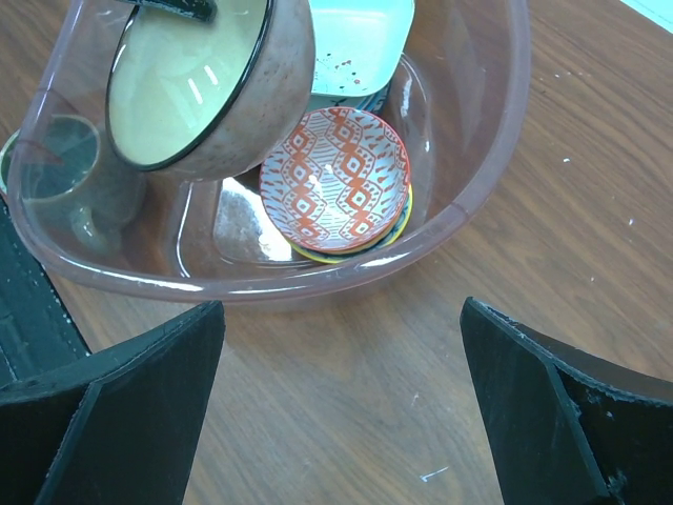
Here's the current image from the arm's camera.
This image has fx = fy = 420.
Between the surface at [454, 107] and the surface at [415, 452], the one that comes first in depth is the surface at [415, 452].
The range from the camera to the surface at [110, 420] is 8 centimeters.
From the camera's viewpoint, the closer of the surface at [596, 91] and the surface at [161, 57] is the surface at [161, 57].
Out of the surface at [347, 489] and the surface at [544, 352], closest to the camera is the surface at [544, 352].
